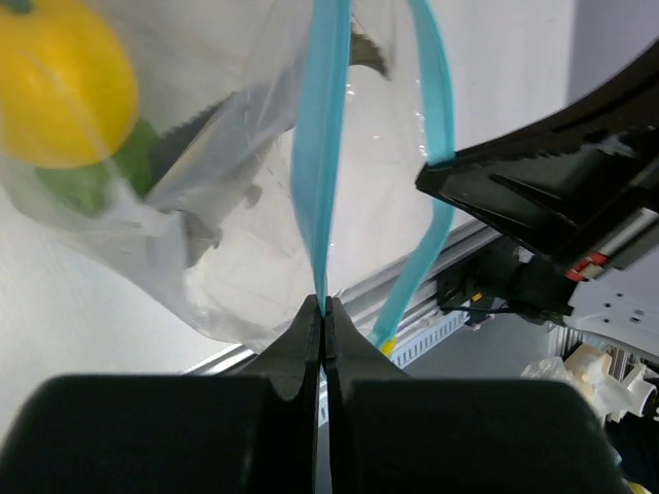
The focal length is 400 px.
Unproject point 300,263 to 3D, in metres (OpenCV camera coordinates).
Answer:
(-0.032, 0.014, 0.413)

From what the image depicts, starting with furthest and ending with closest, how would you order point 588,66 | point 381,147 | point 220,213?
point 588,66 > point 381,147 > point 220,213

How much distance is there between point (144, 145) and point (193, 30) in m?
0.10

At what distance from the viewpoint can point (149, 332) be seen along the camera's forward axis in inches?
13.67

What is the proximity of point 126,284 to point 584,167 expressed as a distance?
32.4 centimetres

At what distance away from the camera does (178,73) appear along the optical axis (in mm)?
305

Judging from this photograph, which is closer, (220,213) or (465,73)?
(220,213)

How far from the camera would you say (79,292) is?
0.30m

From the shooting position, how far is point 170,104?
1.009ft

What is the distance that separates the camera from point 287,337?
0.327ft

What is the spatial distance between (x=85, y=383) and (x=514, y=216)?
215 millimetres

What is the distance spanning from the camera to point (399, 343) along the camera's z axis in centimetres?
55.8

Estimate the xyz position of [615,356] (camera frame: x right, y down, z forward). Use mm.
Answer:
(793, 295, 1107)

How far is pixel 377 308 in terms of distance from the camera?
20.23 inches

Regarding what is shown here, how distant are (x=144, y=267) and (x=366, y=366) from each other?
29.1 cm

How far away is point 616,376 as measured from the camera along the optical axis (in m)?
1.16

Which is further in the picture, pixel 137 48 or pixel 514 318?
pixel 514 318
